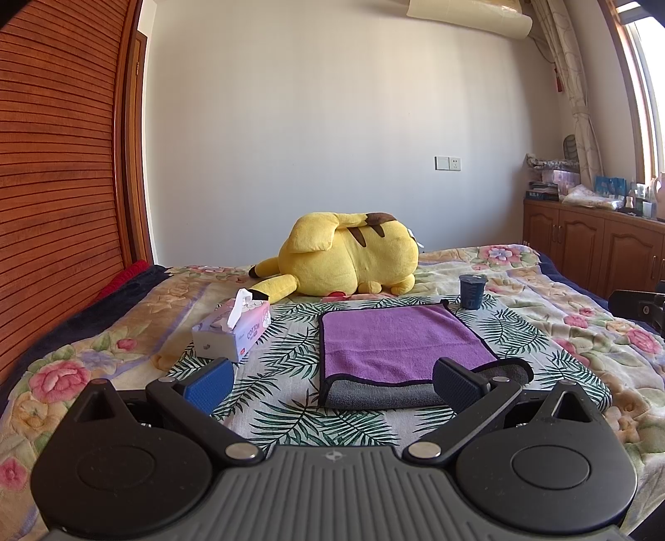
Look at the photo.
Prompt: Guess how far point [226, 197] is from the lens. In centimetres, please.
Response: 163.2

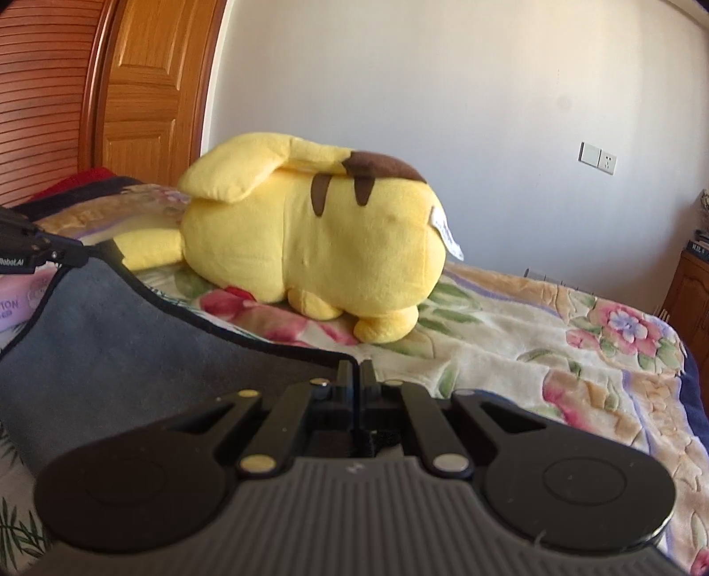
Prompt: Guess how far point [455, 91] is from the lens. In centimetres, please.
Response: 103.6

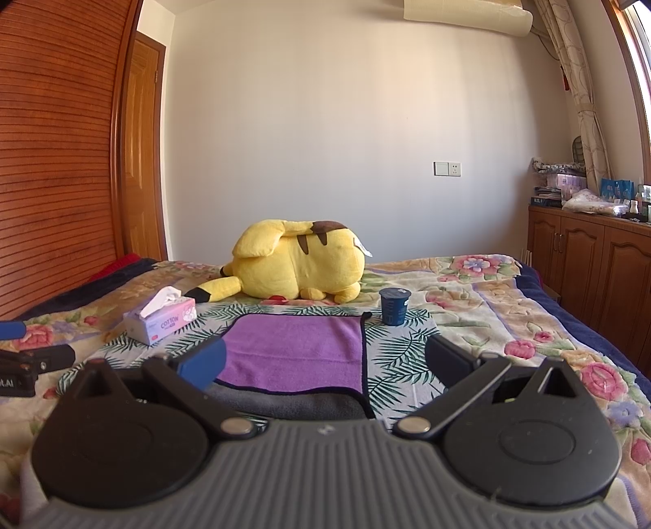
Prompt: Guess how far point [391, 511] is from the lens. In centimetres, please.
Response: 3.4

